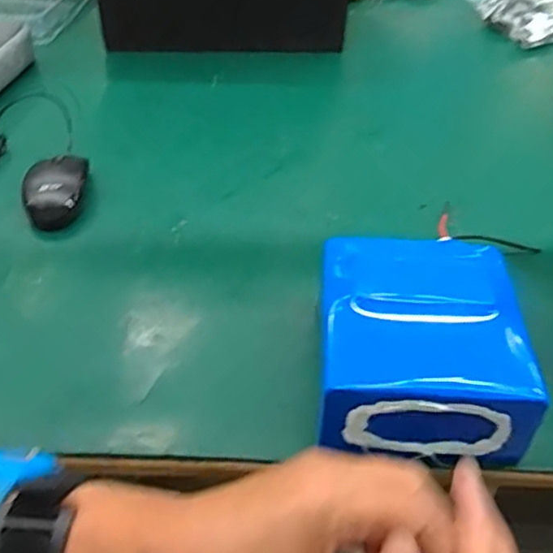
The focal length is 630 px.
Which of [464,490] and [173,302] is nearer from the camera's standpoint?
[464,490]

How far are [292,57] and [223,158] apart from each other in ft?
0.918

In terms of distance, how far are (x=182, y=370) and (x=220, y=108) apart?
39.1 cm

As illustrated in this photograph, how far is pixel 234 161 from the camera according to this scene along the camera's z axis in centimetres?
72.2

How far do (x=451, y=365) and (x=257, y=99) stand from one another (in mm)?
515

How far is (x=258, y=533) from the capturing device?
26.8 centimetres

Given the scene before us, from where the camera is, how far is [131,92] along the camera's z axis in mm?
846

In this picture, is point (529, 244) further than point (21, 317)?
Yes

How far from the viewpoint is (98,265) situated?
59.1cm

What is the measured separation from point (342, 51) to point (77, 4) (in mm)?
463

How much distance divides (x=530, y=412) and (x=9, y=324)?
0.417 metres

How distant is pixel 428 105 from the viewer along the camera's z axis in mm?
866

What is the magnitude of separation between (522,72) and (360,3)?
0.321m

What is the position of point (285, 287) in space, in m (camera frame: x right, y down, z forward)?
(0.008, 0.009, 0.595)

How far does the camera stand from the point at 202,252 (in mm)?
615

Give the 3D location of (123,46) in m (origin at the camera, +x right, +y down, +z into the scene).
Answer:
(-0.233, -0.349, 0.921)

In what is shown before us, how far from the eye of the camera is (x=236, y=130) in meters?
0.772

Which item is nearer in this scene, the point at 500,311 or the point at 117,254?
the point at 500,311

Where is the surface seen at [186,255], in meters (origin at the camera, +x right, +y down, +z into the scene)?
(-0.087, -0.022, 0.613)

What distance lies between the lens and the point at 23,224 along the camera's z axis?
24.74 inches

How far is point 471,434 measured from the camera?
437 millimetres

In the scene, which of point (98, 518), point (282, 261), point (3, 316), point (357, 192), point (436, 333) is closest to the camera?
point (98, 518)

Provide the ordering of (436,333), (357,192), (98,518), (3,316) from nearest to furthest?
(98,518) → (436,333) → (3,316) → (357,192)
